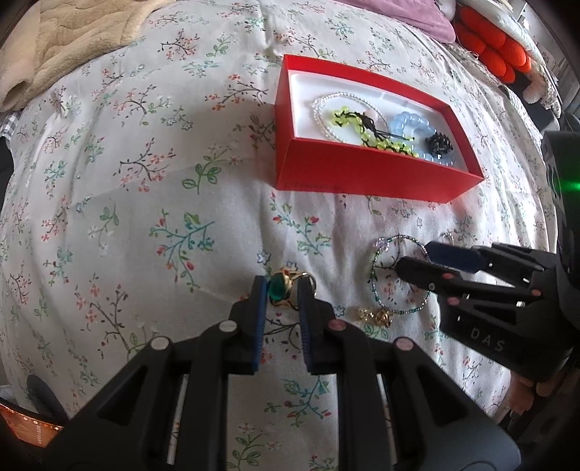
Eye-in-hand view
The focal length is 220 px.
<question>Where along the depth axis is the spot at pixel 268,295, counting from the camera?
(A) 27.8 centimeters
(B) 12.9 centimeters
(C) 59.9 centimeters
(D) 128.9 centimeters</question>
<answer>(B) 12.9 centimeters</answer>
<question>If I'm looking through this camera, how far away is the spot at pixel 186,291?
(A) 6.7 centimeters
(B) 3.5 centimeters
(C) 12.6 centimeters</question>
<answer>(C) 12.6 centimeters</answer>
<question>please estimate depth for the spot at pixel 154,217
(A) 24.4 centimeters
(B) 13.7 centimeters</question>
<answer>(B) 13.7 centimeters</answer>
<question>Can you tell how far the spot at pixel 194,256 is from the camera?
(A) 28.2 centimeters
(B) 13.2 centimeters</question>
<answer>(B) 13.2 centimeters</answer>
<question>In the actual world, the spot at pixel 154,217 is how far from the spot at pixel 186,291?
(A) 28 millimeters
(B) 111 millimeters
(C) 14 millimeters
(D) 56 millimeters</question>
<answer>(D) 56 millimeters</answer>
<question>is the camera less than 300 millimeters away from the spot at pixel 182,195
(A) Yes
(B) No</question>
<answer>(A) Yes</answer>
